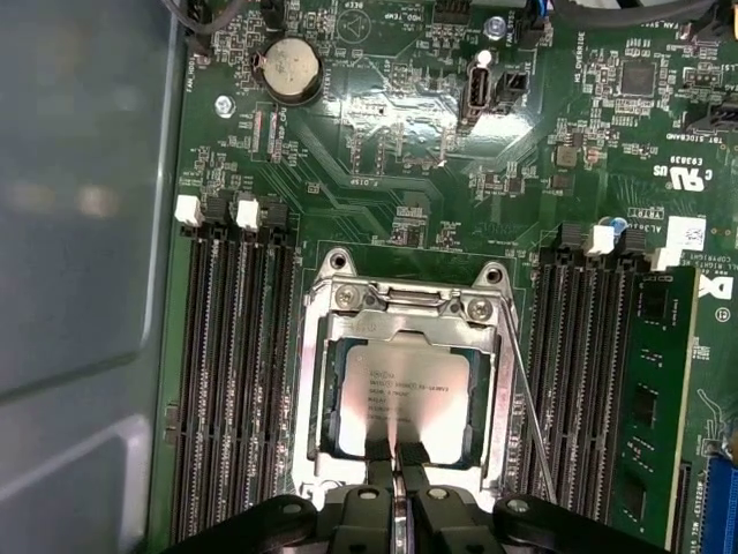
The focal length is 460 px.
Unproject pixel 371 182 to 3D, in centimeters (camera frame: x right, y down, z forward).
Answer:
(0.1, -3.6, 16.4)

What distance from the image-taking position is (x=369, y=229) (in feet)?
0.54

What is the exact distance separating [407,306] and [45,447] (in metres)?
0.11

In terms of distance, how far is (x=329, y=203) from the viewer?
165 mm

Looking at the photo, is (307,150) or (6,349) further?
(307,150)

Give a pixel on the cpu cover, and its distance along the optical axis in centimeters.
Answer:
(314, 392), 16.5 centimeters

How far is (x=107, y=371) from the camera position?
14.1cm

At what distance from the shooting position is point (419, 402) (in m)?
0.16

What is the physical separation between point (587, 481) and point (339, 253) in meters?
0.12

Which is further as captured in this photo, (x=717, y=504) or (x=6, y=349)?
(x=717, y=504)

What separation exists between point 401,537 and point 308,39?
0.543ft

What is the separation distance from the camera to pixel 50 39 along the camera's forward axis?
106mm

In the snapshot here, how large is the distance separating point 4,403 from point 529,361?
15.2 cm

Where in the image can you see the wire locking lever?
(542, 458)

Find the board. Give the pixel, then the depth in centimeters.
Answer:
[379,139], 16.4 centimeters

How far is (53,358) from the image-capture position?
0.12m

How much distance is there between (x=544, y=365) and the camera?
16.1 centimetres

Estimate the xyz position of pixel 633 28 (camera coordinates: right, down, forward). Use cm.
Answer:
(9.4, -9.0, 16.0)

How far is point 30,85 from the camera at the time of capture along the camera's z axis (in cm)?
10.2
